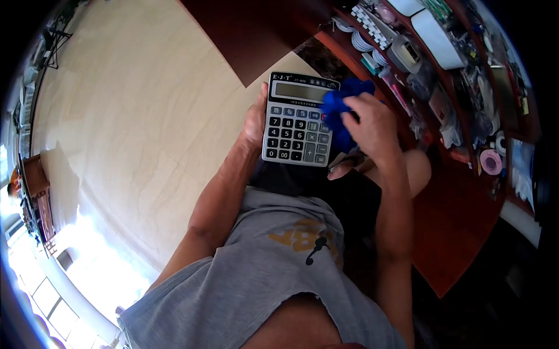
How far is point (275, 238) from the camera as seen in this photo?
1.056 ft

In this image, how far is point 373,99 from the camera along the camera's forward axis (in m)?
0.229

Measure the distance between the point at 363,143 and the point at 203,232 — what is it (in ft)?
1.077

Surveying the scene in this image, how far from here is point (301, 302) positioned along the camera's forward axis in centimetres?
18.7

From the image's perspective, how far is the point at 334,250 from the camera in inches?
12.93

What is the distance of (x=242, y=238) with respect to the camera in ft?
1.120

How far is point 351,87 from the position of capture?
0.948ft

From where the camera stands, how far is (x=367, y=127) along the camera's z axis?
0.234m

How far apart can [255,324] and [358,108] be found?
0.322 meters

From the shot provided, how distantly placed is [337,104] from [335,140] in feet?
0.256

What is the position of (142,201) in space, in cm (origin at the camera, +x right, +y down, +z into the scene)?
(-79.9, 12.9, 88.2)

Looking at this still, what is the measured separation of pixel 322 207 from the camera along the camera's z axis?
1.328ft

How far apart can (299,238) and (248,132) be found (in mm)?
218

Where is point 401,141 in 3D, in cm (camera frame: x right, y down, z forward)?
(65.7, -20.2, 73.8)

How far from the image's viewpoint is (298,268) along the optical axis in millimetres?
235

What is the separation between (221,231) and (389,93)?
886 millimetres

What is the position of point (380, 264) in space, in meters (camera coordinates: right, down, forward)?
(0.215, 0.168, 0.283)

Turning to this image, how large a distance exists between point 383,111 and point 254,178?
0.296 m
